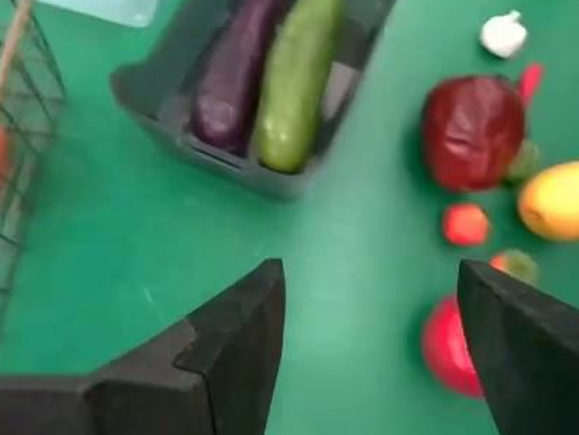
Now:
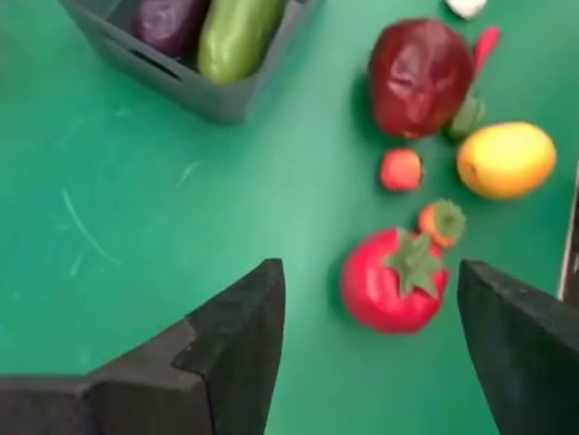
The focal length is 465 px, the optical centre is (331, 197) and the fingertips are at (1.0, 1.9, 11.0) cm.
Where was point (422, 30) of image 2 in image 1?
[472, 88]
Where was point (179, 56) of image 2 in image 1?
[235, 145]
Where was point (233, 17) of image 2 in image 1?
[286, 100]
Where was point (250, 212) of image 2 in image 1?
[321, 283]
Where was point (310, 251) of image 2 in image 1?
[385, 314]
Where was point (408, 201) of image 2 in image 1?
[474, 253]
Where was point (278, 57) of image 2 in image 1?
[335, 134]
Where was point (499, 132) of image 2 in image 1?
[560, 176]
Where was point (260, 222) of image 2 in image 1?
[332, 291]
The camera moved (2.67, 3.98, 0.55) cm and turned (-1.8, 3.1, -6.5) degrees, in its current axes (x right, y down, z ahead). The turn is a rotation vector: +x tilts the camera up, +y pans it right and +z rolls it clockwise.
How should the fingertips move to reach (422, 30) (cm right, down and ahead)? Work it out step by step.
In image 1: (472, 88)
Lens distortion: small
Without the rotation = (472, 88) rotated by (1.8, -3.1, 6.5) degrees = (458, 89)
Disparity in y = 89 − 30 = 59 px
Pixels from centre = 89 − 197 = -108 px
Depth = (focal length × move down − pixels from centre × move ahead) / disparity = (465 × 3.98 − (-108) × 0.55) / 59 = (1850.7 − (-59.4)) / 59 = 1910.1 / 59 = 32.4 cm
Right of the camera = (x − centre x) × depth / focal length = (422 − 331) × 32.4 / 465 = 6.3 cm
Down from the camera = (y − centre y) × depth / focal length = (30 − 197) × 32.4 / 465 = -11.6 cm
Offset = (right, down, depth) − fingertips = (6.3, -11.6, 32.4) − (1.0, 1.9, 11.0) = (5.3, -13.5, 21.4) cm
Between the fingers? no
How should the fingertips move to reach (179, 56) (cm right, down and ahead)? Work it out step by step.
In image 1: (235, 145)
Lens distortion: small
Without the rotation = (235, 145) rotated by (1.8, -3.1, 6.5) degrees = (216, 117)
Disparity in y = 117 − 56 = 61 px
Pixels from centre = 117 − 197 = -80 px
Depth = (focal length × move down − pixels from centre × move ahead) / disparity = (465 × 3.98 − (-80) × 0.55) / 61 = (1850.7 − (-44)) / 61 = 1894.7 / 61 = 31.1 cm
Right of the camera = (x − centre x) × depth / focal length = (179 − 331) × 31.1 / 465 = -10.2 cm
Down from the camera = (y − centre y) × depth / focal length = (56 − 197) × 31.1 / 465 = -9.4 cm
Offset = (right, down, depth) − fingertips = (-10.2, -9.4, 31.1) − (1.0, 1.9, 11.0) = (-11.2, -11.3, 20.1) cm
Between the fingers? no
